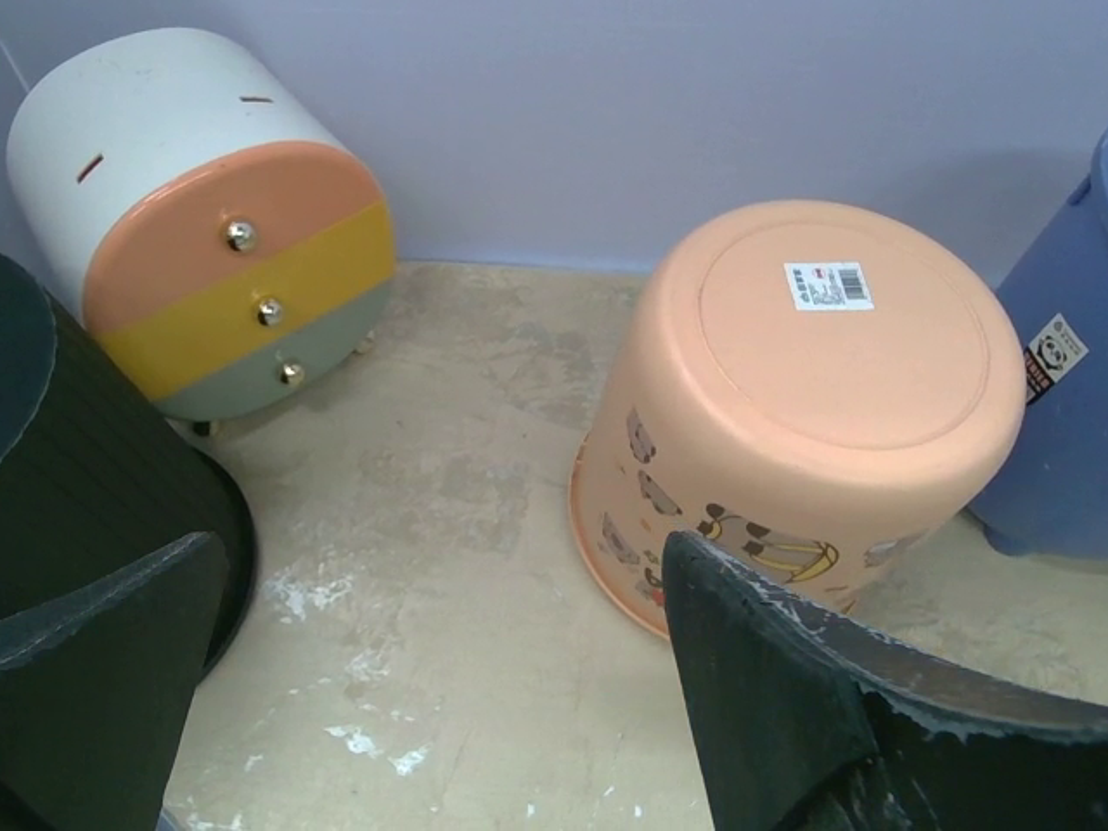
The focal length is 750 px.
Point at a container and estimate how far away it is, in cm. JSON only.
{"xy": [811, 411], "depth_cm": 35.8}
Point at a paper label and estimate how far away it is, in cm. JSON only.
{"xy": [826, 286], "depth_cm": 39.8}
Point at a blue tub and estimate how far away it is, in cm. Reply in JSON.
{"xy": [1096, 492], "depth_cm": 47.7}
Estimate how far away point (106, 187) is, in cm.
44.6
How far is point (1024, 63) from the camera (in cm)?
55.0
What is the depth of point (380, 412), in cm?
65.0
